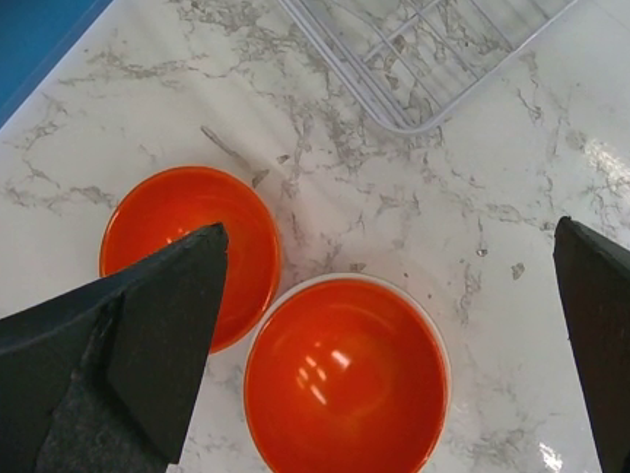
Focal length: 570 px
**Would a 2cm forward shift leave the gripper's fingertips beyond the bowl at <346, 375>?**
No

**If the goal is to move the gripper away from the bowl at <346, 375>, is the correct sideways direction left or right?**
right

